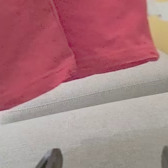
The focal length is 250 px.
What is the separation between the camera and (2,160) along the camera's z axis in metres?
0.322

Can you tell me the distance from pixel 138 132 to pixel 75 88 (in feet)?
1.216

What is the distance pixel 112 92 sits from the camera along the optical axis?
643mm

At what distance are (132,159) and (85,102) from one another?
385 millimetres

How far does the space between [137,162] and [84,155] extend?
0.066 metres

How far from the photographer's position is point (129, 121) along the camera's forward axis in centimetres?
35.0

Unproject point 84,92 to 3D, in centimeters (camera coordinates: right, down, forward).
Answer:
(0.1, 2.2, 65.3)

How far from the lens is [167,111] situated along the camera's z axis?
36.2cm

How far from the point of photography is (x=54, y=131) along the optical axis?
1.230ft

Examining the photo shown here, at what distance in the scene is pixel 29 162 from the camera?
0.987 ft

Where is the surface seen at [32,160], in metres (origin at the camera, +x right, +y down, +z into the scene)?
(-0.064, 0.094, 0.302)

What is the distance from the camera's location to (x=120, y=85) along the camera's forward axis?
0.650 meters

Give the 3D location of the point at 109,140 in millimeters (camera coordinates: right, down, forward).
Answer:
(32, 71, 307)

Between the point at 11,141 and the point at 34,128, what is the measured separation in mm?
44

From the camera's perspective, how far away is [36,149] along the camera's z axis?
0.329 metres

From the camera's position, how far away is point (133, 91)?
2.100 feet
